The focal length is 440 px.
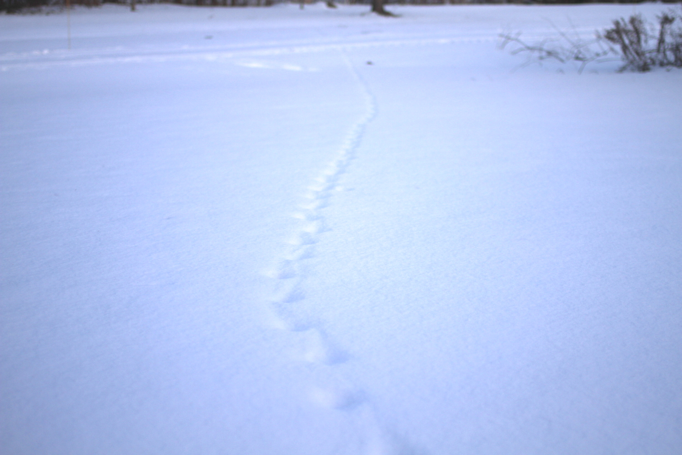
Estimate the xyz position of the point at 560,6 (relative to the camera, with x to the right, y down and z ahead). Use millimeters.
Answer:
(8443, -8478, 17062)

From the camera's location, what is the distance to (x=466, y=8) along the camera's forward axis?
1805 centimetres

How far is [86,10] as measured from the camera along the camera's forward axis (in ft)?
49.1

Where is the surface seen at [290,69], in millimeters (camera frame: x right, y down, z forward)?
(-601, -1889, 5312)

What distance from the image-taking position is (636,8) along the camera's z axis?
14898 millimetres

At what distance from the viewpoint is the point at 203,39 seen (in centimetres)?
821

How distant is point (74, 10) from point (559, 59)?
51.7ft

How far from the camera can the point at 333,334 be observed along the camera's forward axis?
43.0 inches

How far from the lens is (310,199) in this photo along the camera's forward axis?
72.7 inches

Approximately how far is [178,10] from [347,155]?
16.2 metres

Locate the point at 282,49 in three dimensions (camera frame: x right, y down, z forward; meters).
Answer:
(-0.91, -2.78, 6.95)

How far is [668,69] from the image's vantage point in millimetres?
4602

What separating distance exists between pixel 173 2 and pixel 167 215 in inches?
771

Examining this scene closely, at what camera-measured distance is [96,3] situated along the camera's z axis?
15.7m

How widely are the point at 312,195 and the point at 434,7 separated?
2056 centimetres

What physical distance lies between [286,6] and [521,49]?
15.0 meters

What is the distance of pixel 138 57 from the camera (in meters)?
6.04
